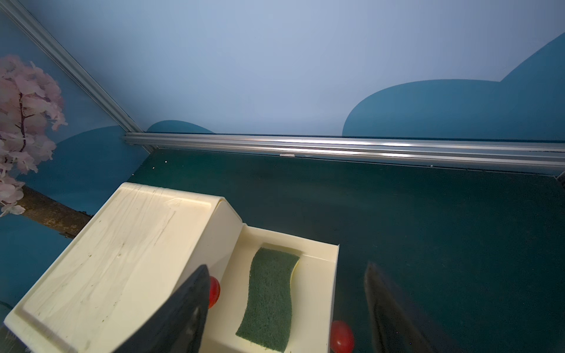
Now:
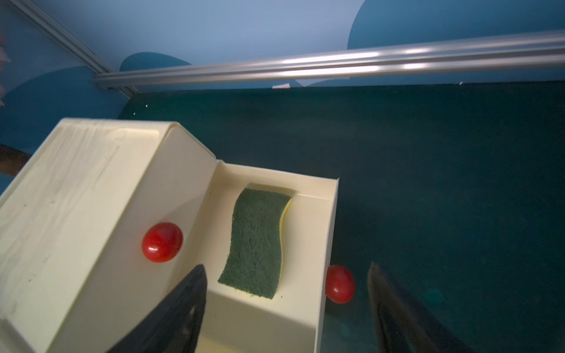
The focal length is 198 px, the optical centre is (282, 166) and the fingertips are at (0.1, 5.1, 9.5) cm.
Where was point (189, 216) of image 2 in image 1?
[220, 271]
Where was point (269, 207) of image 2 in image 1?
[281, 266]
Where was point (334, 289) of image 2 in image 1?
[338, 341]
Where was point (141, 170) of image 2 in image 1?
[197, 234]
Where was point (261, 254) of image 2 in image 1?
[274, 309]
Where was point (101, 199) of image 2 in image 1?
[163, 254]
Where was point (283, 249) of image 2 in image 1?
[293, 305]
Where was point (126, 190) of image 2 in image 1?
[185, 248]
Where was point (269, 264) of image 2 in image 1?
[281, 319]
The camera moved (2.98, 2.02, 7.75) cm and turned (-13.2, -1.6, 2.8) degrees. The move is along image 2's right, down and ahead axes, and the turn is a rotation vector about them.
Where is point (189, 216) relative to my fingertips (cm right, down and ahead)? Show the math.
Match in image 1: (220, 271)
Lens distortion: small
Without the rotation = (220, 271) rotated by (13.2, 1.6, -2.8) degrees = (235, 220)
Shift in x = 235 - 189 = 46 px
Pixels from centre = 235 - 282 = -47 px
Depth = (focal length × move right - pixels from centre × move ahead) / shift = (198 × 2.98 - (-47) × 7.75) / 46 = (590.04 - (-364.25)) / 46 = 954.29 / 46 = 20.7 cm
Right of the camera ≈ -9.7 cm
Down from the camera ≈ 4.9 cm
Offset = (right, down, depth) - fingertips = (-9.7, 4.9, 20.7) - (0.1, 5.1, 9.5) = (-9.8, -0.2, 11.2) cm
Between the fingers? no
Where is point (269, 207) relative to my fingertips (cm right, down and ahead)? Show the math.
Match in image 1: (281, 266)
Lens distortion: small
Without the rotation = (281, 266) rotated by (13.2, 1.6, -2.8) degrees = (290, 214)
Shift in x = 290 - 269 = 21 px
Pixels from centre = 290 - 282 = 8 px
Depth = (focal length × move right - pixels from centre × move ahead) / shift = (198 × 2.98 - 8 × 7.75) / 21 = (590.04 - 62) / 21 = 528.04 / 21 = 25.1 cm
Right of the camera ≈ -1.7 cm
Down from the camera ≈ 4.9 cm
Offset = (right, down, depth) - fingertips = (-1.7, 4.9, 25.1) - (0.1, 5.1, 9.5) = (-1.8, -0.2, 15.6) cm
Between the fingers? no
